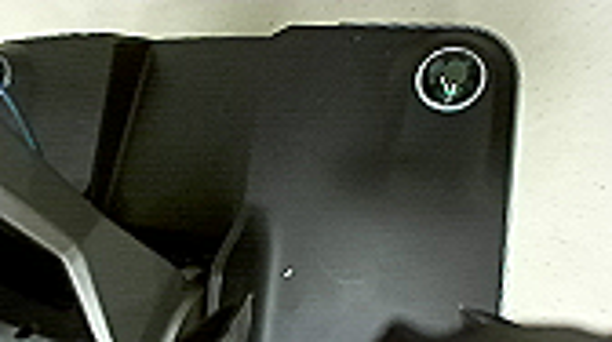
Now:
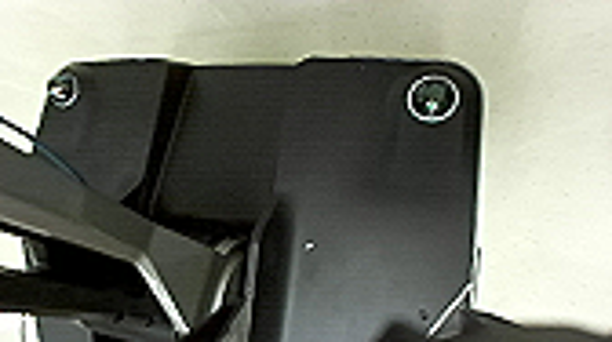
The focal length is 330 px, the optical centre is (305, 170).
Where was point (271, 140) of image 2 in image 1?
[244, 133]
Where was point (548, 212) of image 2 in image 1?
[579, 207]
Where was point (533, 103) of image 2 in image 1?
[566, 77]
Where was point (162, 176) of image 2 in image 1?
[115, 178]
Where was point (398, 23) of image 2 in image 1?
out of view
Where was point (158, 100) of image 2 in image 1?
[104, 84]
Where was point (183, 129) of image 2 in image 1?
[140, 119]
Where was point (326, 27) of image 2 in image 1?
out of view
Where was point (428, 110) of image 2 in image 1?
[444, 96]
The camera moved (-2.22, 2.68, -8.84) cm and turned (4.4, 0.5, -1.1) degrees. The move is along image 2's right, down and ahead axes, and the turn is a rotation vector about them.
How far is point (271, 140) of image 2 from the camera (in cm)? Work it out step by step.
Match in image 1: (244, 133)
Lens distortion: small
With the camera's turn undone = (244, 133) rotated by (-4.4, -0.5, 1.1) degrees = (242, 157)
Disparity in x = 242 - 271 = -29 px
Pixels from centre = 242 - 305 = -63 px
Depth = (focal length * move right - pixels from centre * move ahead) / disparity = (330 * (-2.22) - (-63) * (-8.84)) / (-29) = (-732.6 - 556.92) / (-29) = -1289.52 / (-29) = 44.5 cm
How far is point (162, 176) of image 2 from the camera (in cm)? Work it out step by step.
Match in image 1: (115, 178)
Lens distortion: small
With the camera's turn undone = (115, 178) rotated by (-4.4, -0.5, 1.1) degrees = (110, 200)
Disparity in x = 110 - 162 = -52 px
Pixels from centre = 110 - 305 = -195 px
Depth = (focal length * move right - pixels from centre * move ahead) / disparity = (330 * (-2.22) - (-195) * (-8.84)) / (-52) = (-732.6 - 1723.8) / (-52) = -2456.4 / (-52) = 47.2 cm
